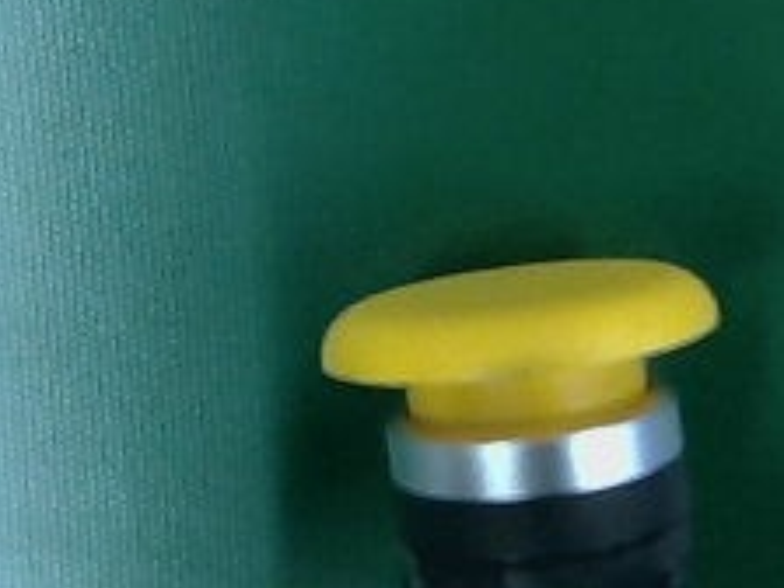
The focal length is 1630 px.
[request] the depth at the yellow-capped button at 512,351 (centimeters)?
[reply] 16.4 centimeters
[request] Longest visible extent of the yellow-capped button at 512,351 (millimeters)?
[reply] 40 millimeters
